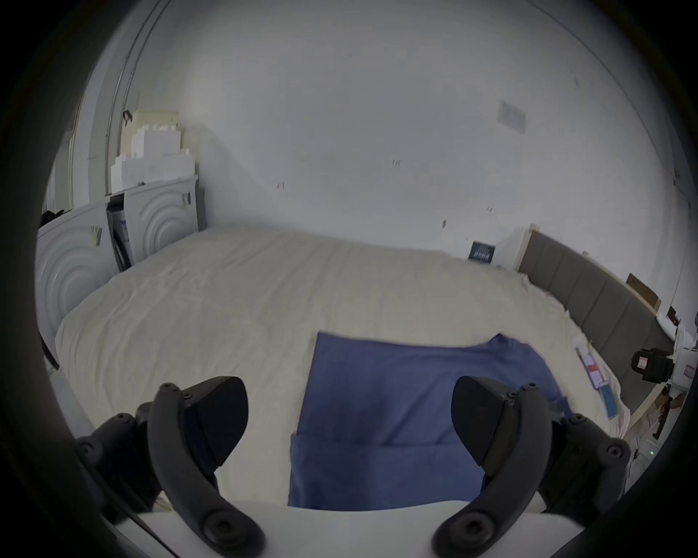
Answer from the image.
Tell me whether the spot at pixel x=352, y=458 is closer to the camera than the spot at pixel x=243, y=340. Answer yes or no.
Yes.
Along the viewing direction, how far away is the spot at pixel x=370, y=134? Tell me briefly.
I'd say 36.2 inches.
Tell me by how much the spot at pixel x=243, y=232 is farther from the camera than the spot at pixel x=404, y=272. Tell me briefly.
8.5 inches, approximately.
Say the depth of the spot at pixel x=517, y=202. Tell me briefly.
Maybe 37.2 inches.
For the log: distance between the spot at pixel x=352, y=458 and the spot at pixel x=420, y=143? Tell me briefly.
Around 49.6 inches.
What's the depth of the spot at pixel x=420, y=143 in this frame? Tell me briefly.
35.7 inches or so.
